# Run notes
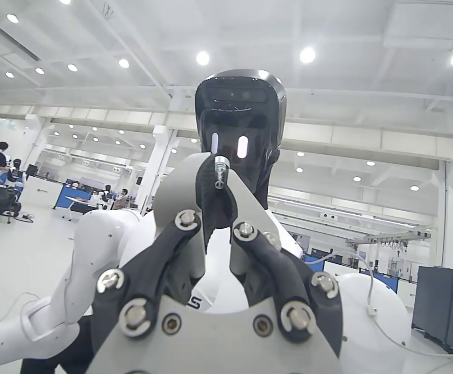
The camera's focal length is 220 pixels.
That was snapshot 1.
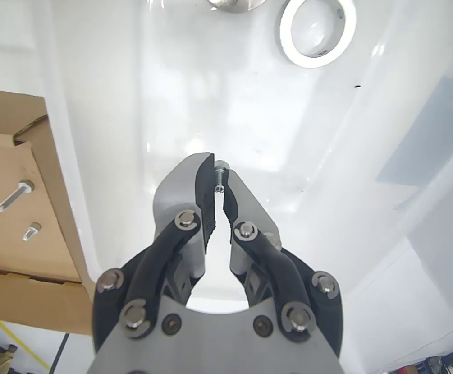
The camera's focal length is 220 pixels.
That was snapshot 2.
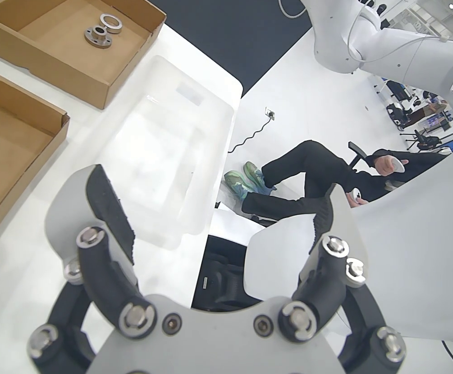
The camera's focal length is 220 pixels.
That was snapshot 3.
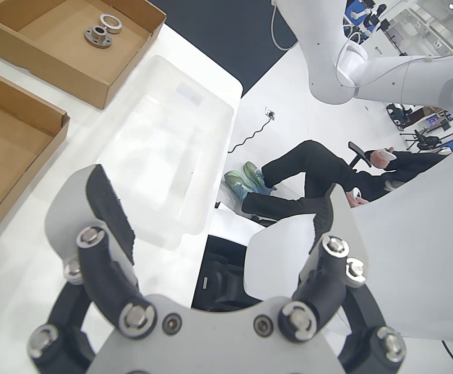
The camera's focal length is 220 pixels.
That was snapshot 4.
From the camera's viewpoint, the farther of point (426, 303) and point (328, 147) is point (328, 147).
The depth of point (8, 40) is 0.3 m.
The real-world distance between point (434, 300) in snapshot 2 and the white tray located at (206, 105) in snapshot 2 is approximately 3.1 m.
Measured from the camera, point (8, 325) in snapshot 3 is 0.2 m away.
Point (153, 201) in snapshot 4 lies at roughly 0.4 m from the camera.
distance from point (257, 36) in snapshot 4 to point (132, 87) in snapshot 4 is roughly 0.8 m
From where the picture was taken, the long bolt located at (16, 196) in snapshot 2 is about 0.2 m away.
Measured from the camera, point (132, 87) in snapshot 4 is 0.4 m away.
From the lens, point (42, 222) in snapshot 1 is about 5.0 m away.
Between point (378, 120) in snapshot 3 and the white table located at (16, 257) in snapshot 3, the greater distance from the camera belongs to point (378, 120) in snapshot 3.
